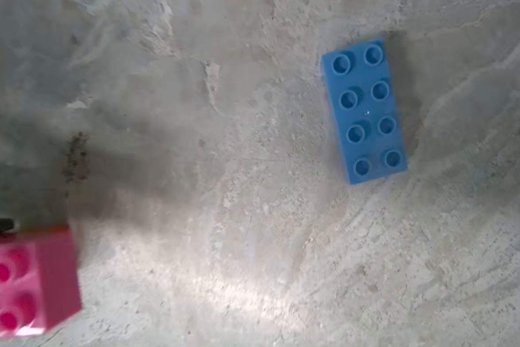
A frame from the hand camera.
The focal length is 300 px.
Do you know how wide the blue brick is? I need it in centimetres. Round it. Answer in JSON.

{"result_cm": 3}

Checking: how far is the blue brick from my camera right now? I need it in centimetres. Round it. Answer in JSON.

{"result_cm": 15}

